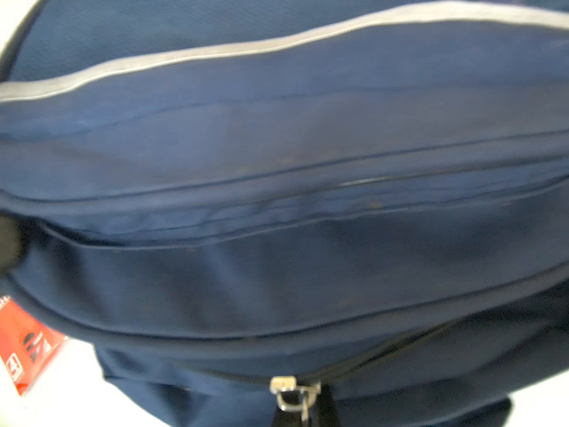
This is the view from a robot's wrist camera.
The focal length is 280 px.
range to the red packet at (29, 344) from gripper tips = 34.1cm
